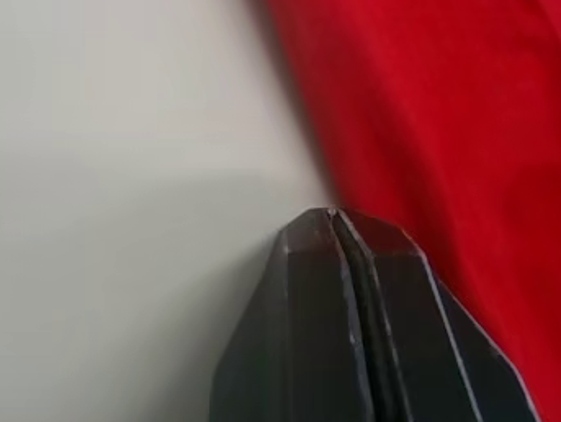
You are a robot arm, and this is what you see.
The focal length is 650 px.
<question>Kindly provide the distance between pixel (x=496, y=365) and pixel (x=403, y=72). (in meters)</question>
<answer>0.056 meters</answer>
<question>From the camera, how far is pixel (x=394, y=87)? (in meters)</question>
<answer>0.104 meters</answer>
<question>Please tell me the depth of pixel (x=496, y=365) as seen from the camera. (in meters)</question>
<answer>0.065 meters</answer>
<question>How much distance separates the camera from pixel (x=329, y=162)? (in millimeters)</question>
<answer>103 millimeters</answer>
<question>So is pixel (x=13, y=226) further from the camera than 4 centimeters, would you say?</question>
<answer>Yes</answer>
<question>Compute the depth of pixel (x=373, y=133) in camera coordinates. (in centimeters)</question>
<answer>10.1 centimeters</answer>
